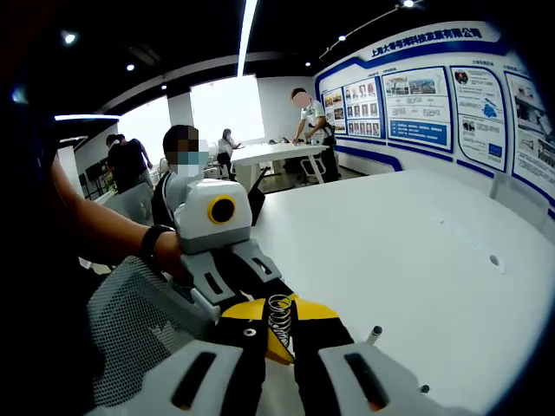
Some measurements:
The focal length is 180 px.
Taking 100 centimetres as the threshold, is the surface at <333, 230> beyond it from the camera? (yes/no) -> no
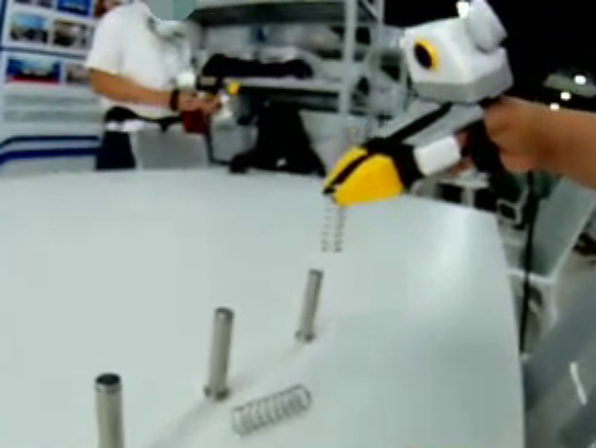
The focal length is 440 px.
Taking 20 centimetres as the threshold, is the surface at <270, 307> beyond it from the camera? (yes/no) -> yes
